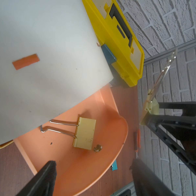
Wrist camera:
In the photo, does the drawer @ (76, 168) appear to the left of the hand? yes
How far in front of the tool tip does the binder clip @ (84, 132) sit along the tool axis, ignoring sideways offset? 3.6 inches
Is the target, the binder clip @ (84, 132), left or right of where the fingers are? left
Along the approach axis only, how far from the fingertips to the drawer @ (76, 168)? 1.9 inches
